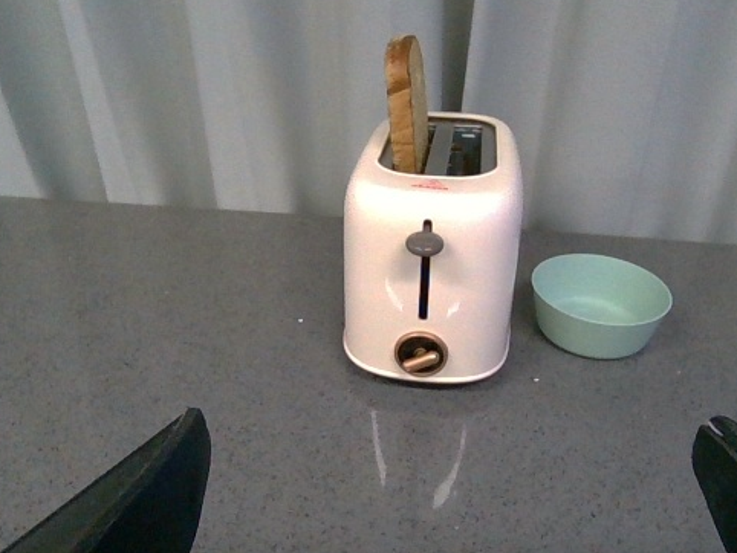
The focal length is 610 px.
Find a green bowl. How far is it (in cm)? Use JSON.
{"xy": [601, 306], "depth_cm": 58.5}
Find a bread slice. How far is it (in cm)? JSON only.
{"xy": [407, 83], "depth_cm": 43.1}
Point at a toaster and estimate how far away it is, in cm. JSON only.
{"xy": [431, 261], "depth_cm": 40.4}
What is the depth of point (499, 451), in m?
0.422
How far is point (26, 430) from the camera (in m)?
0.433
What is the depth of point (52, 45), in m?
0.688
